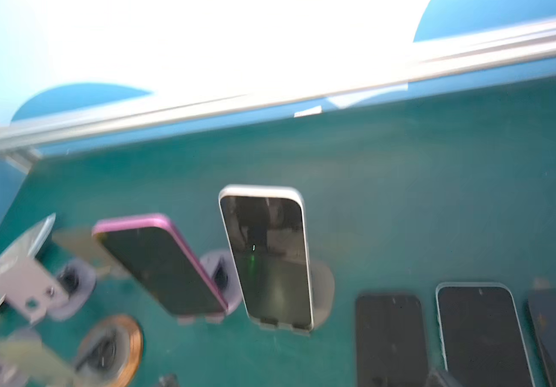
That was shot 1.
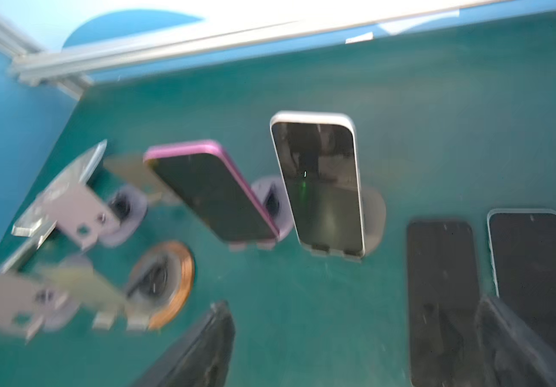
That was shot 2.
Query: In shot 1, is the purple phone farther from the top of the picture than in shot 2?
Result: yes
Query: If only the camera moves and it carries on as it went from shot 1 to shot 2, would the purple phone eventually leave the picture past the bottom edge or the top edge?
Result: the top edge
